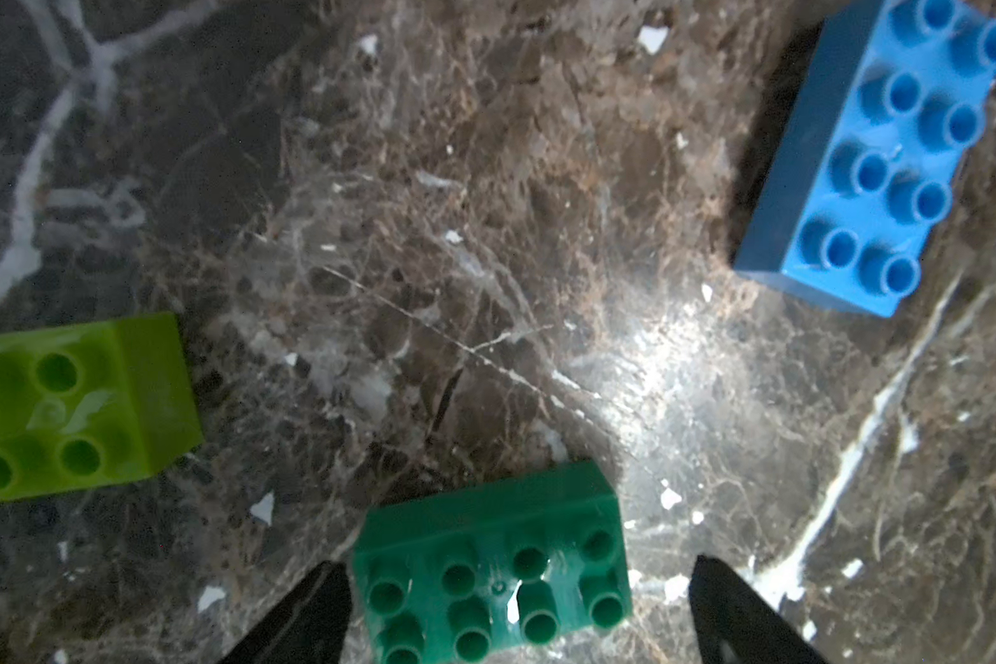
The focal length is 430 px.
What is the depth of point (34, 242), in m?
0.098
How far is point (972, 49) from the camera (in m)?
0.092
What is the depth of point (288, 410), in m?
0.110
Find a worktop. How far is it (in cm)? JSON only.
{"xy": [510, 262], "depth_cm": 11.1}
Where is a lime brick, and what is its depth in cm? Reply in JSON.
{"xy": [68, 406], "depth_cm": 8.5}
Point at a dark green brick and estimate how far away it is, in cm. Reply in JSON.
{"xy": [490, 582], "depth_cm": 10.1}
